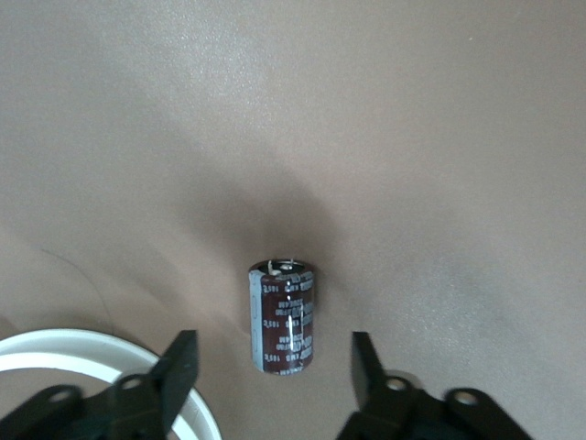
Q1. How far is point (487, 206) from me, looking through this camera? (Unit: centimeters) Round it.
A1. Roughly 17 cm.

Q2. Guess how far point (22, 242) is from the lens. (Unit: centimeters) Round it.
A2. Roughly 18 cm.

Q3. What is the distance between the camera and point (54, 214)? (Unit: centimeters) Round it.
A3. Roughly 17 cm.

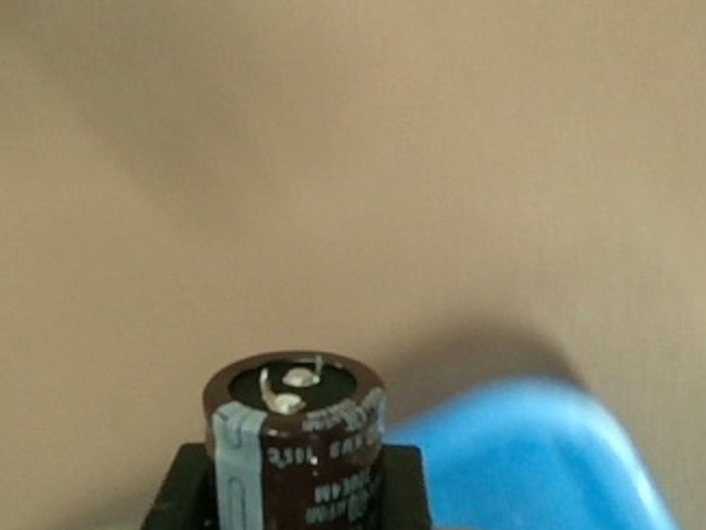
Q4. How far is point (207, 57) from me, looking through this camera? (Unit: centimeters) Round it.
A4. Roughly 27 cm.

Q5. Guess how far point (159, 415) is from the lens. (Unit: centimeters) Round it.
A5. Roughly 30 cm.

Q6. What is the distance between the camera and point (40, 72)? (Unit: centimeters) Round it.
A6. Roughly 27 cm.

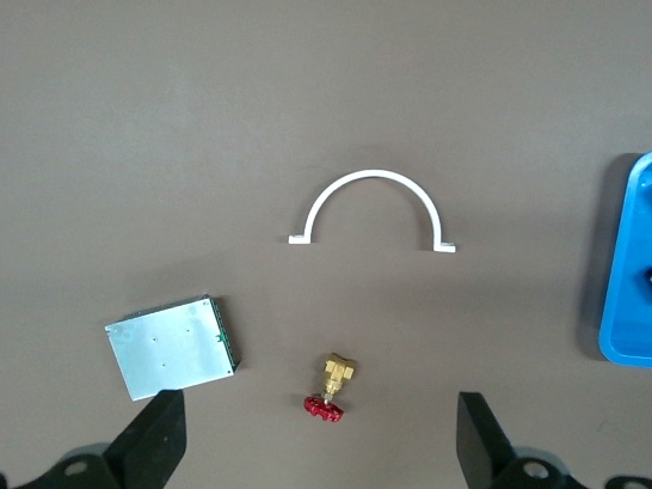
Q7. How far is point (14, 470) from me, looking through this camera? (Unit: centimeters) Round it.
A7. Roughly 63 cm.

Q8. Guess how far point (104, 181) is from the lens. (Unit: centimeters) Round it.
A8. Roughly 57 cm.

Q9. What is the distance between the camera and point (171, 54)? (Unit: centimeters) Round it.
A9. Roughly 54 cm.

